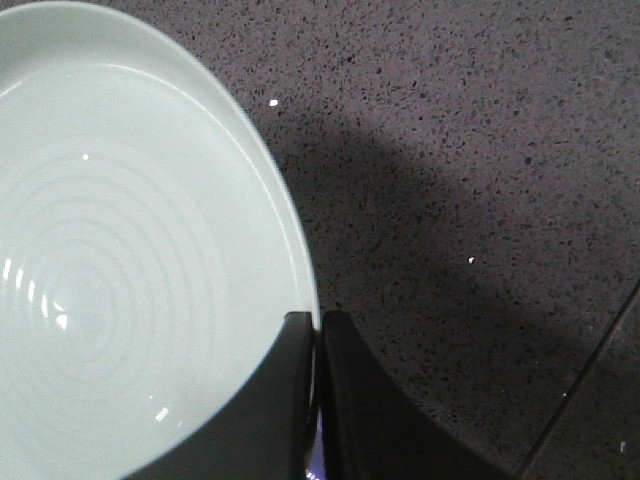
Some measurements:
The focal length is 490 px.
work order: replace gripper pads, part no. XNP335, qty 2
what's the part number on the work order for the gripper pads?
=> the part number is XNP335.
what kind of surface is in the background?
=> a dark speckled, stone-like surface
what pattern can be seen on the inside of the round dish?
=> faint concentric rings
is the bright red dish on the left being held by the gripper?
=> the dish on the left is actually white, not red, and the dark gripper is at its edge.
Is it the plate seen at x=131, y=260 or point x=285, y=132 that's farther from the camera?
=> point x=285, y=132
